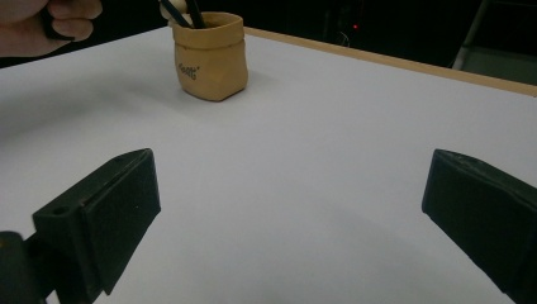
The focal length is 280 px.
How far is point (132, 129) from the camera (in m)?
0.265
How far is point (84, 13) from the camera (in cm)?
26.6
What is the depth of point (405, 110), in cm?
27.9
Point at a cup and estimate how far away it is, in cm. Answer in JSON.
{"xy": [210, 56], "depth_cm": 27.4}
